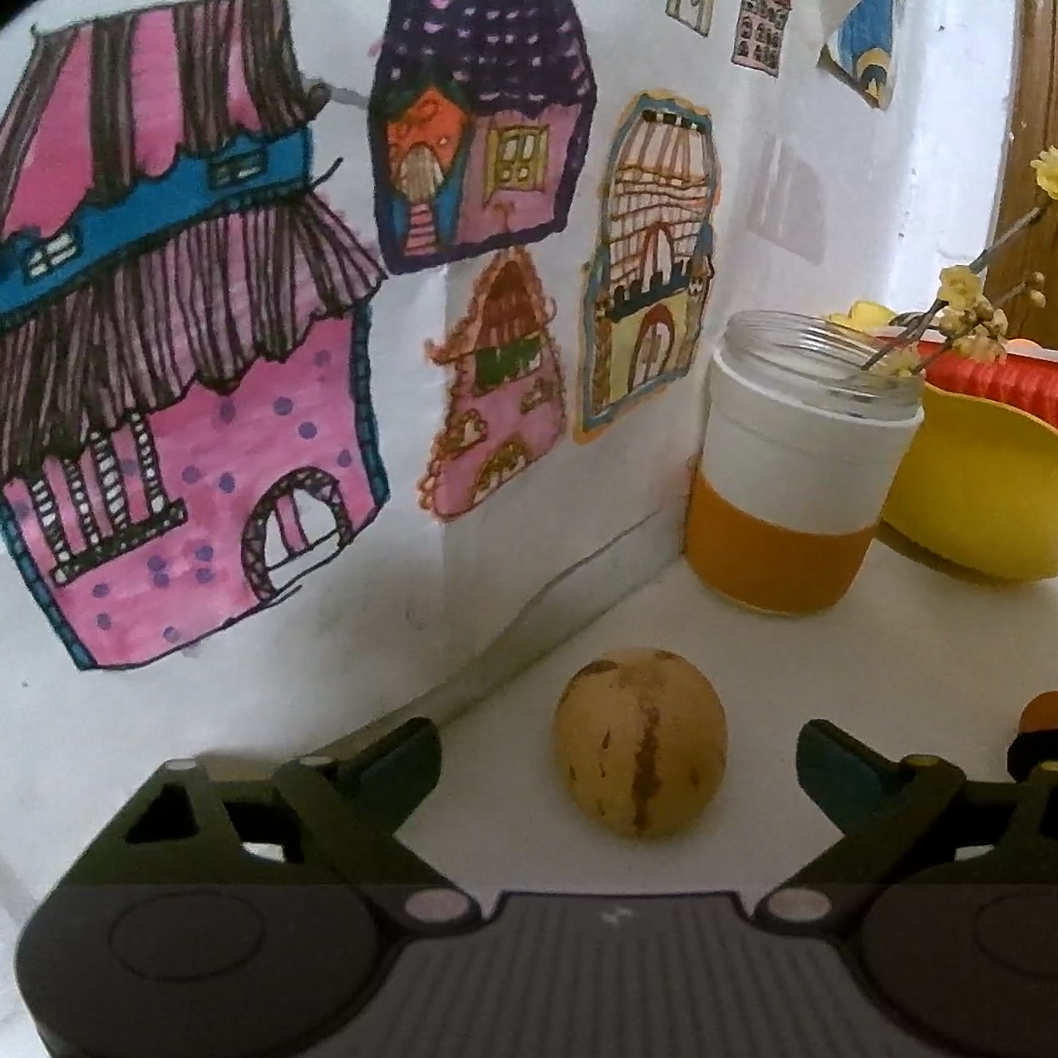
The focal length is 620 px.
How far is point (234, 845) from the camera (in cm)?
6.3
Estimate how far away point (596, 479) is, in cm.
18.8
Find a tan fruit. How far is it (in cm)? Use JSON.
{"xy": [641, 742], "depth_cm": 14.5}
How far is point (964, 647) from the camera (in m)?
0.241
